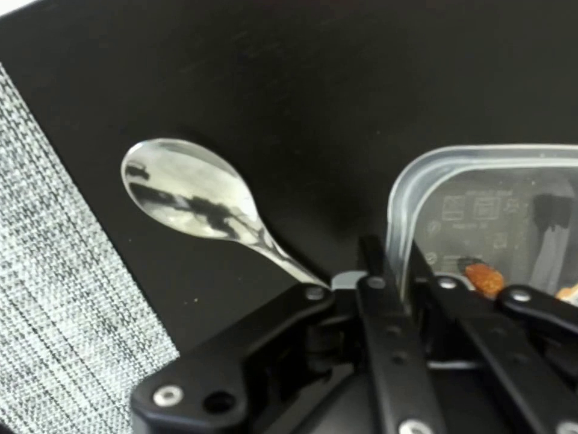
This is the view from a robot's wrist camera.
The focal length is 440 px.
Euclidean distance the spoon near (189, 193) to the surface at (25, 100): 66 mm
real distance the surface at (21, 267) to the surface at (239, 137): 100 mm
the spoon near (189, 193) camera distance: 162 mm
